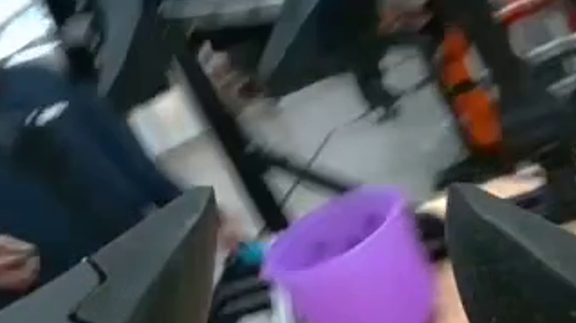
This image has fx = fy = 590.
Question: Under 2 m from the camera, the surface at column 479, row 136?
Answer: No

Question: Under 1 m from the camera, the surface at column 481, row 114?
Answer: No

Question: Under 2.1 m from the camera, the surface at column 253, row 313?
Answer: Yes

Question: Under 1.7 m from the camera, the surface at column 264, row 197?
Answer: Yes

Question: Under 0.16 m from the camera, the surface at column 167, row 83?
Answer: No

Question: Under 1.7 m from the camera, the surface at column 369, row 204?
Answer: Yes

